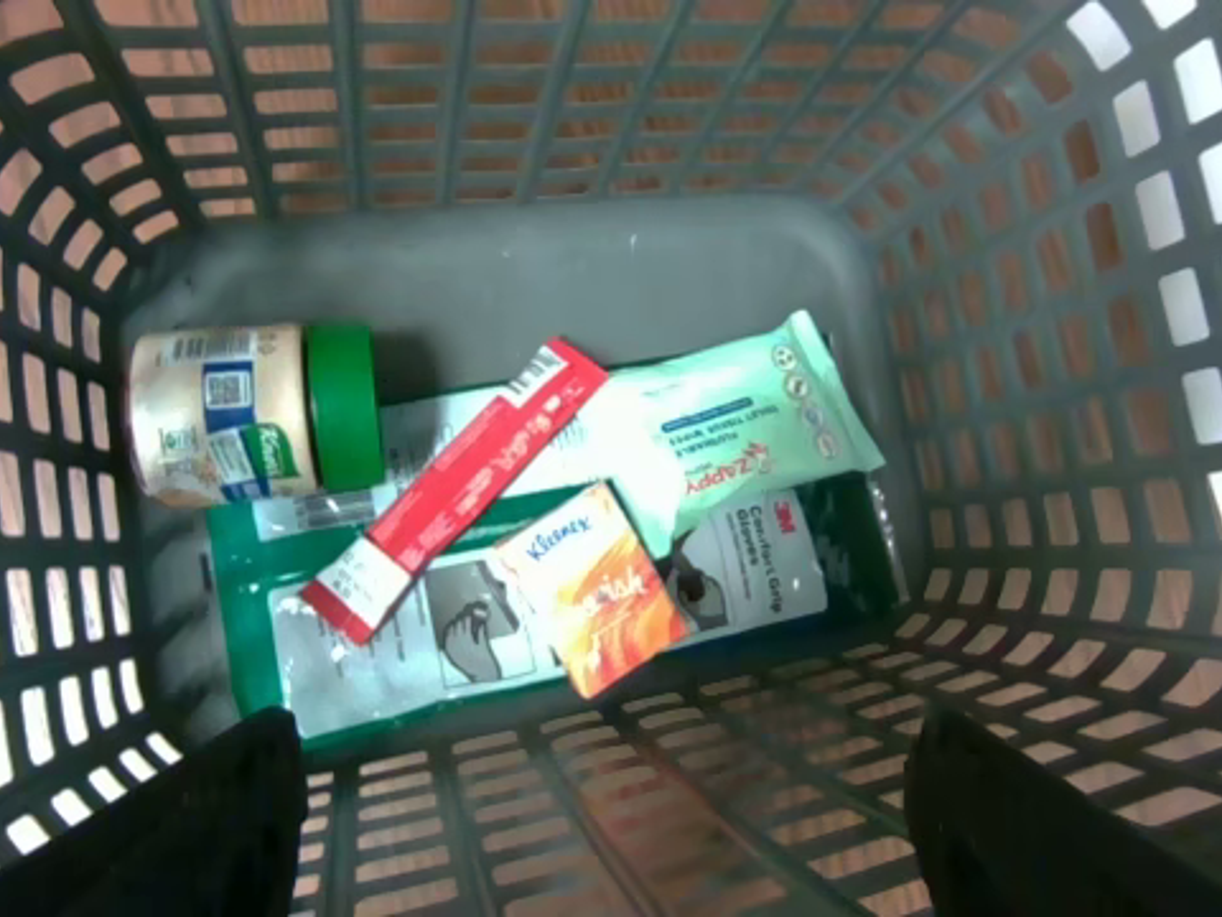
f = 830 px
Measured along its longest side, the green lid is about 6.1 centimetres.
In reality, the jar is 8.2 centimetres wide.
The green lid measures 2.2 centimetres across.
